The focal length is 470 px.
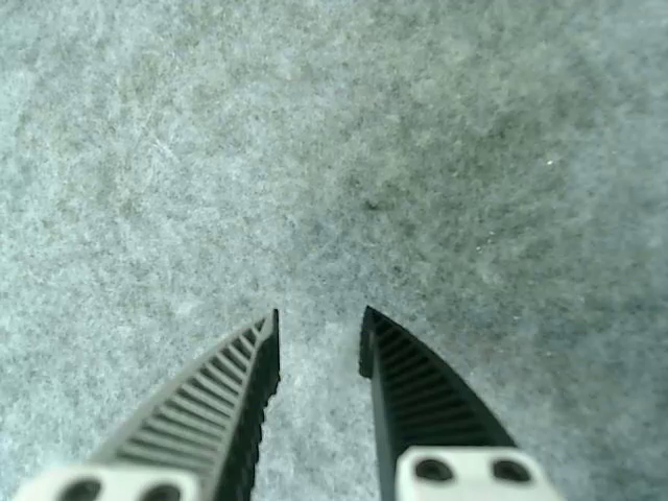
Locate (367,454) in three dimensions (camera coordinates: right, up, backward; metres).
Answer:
(0.011, -0.063, -0.146)

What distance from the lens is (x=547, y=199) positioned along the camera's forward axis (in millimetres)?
129

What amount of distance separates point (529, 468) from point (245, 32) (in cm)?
13.9

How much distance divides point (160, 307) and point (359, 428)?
7.8 centimetres

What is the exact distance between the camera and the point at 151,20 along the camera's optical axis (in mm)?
157

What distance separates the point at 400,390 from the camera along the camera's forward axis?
9.6 centimetres

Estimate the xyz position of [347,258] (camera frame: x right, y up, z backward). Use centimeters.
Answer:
(0.5, -0.2, -14.5)

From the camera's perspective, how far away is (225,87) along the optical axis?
15.1 centimetres

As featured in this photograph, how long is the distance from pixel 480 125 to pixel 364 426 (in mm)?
96

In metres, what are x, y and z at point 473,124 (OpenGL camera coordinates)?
(0.040, 0.035, -0.133)

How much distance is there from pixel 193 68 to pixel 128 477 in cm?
12.6

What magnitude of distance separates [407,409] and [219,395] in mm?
37

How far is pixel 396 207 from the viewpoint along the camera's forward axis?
14.0 cm

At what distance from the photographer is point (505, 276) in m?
0.133

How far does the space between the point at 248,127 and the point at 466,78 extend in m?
0.067

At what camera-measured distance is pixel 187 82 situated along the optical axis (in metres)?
0.155

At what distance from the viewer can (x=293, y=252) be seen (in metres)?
0.149

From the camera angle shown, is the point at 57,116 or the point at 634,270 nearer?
the point at 634,270

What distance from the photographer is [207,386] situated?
0.094 metres

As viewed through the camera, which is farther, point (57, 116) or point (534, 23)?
point (57, 116)

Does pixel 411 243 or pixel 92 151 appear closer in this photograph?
pixel 411 243
